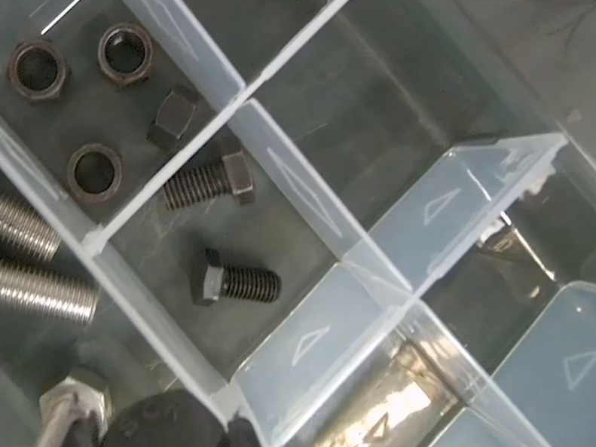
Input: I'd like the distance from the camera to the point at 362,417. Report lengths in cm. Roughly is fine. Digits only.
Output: 21
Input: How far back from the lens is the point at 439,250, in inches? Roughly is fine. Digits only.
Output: 6
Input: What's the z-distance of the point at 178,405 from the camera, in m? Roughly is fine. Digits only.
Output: 0.09
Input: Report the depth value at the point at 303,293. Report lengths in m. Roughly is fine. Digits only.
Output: 0.20
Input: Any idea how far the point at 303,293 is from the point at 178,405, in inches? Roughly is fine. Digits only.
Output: 4
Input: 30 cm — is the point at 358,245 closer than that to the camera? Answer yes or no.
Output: yes
